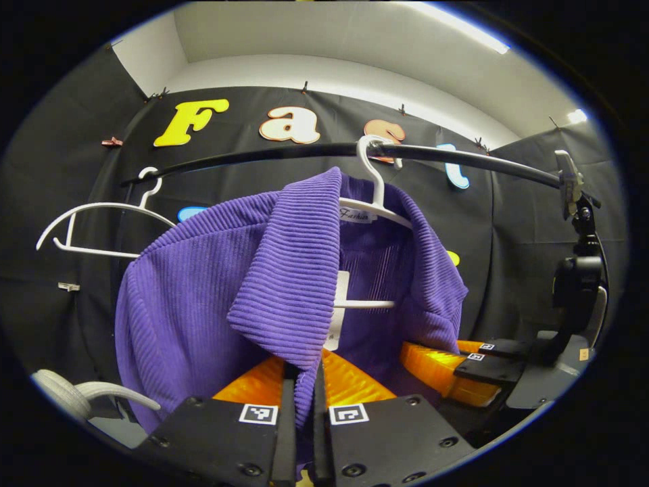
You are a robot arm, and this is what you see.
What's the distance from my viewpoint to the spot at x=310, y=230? 11.4 cm
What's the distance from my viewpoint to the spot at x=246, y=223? 14.2 cm
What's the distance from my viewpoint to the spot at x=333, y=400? 7.1 cm
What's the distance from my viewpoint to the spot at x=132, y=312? 8.7 cm
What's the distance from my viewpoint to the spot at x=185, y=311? 11.1 cm
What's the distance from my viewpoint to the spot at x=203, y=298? 11.9 cm
